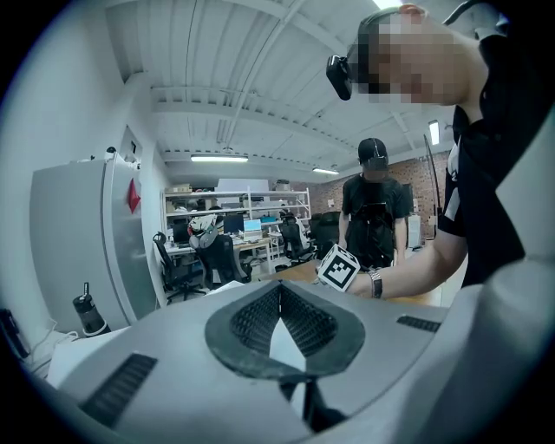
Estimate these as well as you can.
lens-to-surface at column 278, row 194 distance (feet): 12
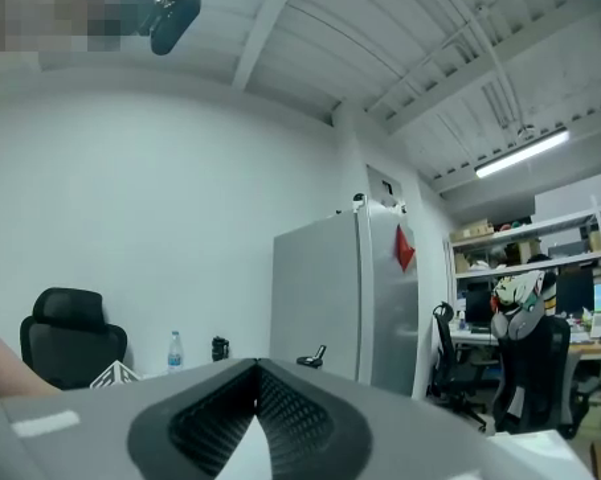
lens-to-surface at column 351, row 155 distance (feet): 5
